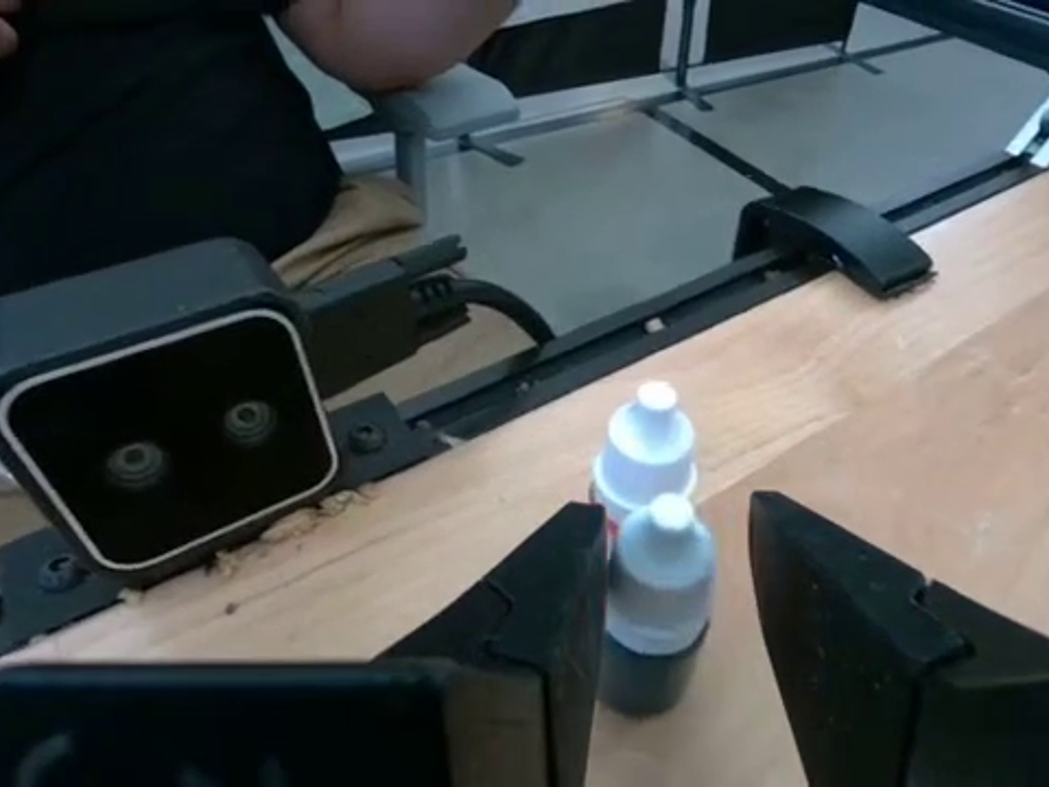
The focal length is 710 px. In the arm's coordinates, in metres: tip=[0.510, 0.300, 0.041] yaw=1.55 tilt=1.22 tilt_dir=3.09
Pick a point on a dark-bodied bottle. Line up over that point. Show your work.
Dark-bodied bottle: pixel (656, 635)
Where the gripper would land: (679, 515)
Error right in the image ≈ -0.003 m
Error up in the image ≈ -0.013 m
Image right, in the arm's axes = (cos(yaw), sin(yaw)) = (cos(1.55), sin(1.55)) = (0.021, 1.000)
Image up, in the arm's axes = (-sin(yaw), cos(yaw)) = (-1.000, 0.021)
Move = error right × image right + error up × image up = -0.003 × (0.021, 1.000) + (-0.013) × (-1.000, 0.021) = (0.013, -0.003) m
Target = tip + move = (0.510, 0.300) + (0.013, -0.003) = (0.523, 0.297) m
Length of the move = √(0.013² + (-0.003)²) = 0.013 m
Lined up before the move (within 0.02 m)? 0.013 < 0.02, so yes
